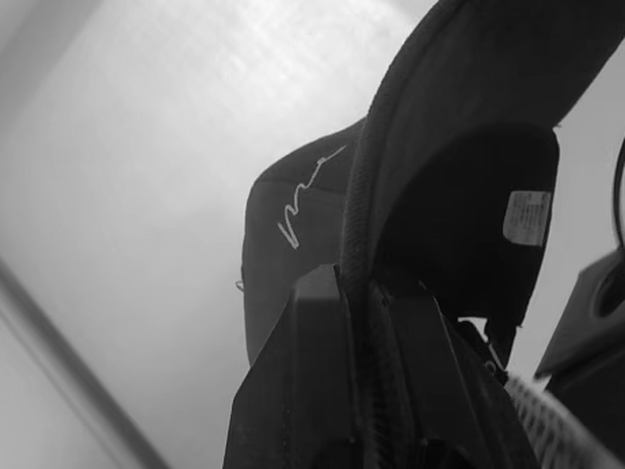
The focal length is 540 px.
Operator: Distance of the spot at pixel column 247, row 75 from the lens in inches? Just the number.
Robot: 27.9
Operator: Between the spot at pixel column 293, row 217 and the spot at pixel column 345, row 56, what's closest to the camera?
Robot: spot at pixel column 293, row 217
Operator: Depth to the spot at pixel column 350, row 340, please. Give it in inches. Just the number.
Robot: 2.8
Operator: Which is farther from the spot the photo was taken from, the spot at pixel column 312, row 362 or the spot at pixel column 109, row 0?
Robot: spot at pixel column 109, row 0
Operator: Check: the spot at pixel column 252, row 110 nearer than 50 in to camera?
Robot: yes
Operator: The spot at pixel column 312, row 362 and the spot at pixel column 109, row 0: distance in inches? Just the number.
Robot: 32.5
